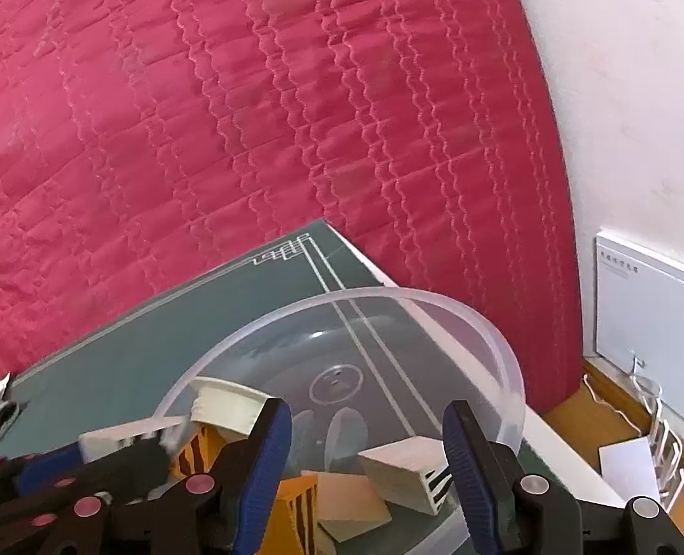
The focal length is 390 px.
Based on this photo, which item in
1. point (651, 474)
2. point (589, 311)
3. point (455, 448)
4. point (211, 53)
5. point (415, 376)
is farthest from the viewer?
point (589, 311)

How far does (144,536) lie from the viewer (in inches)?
2.39

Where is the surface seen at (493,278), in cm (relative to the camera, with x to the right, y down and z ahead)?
(28.7, 0.0, 71.0)

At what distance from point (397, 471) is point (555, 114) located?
2.500 feet

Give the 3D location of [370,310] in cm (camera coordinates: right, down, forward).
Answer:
(2.0, 2.4, 28.3)

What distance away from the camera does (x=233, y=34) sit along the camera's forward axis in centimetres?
48.5

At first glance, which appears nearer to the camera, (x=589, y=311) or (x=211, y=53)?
(x=211, y=53)

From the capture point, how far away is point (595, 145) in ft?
1.973

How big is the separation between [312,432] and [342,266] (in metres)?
0.223

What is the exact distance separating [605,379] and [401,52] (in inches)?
34.61

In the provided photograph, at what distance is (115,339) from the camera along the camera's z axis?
18.80 inches

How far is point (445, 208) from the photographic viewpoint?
644 millimetres

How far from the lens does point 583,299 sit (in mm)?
812

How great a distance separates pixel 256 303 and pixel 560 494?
14.83 inches

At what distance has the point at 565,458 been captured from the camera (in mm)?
148

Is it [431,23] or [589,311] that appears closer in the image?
[431,23]

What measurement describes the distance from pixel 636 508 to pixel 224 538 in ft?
0.285

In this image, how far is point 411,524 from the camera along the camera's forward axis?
0.487ft

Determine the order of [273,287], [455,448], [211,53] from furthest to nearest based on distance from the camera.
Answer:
1. [211,53]
2. [273,287]
3. [455,448]

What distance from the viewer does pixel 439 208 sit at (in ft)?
2.104

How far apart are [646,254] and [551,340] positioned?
323mm

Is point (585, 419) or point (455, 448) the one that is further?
point (585, 419)

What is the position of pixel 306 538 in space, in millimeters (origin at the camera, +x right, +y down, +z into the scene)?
(-15, 96, 122)
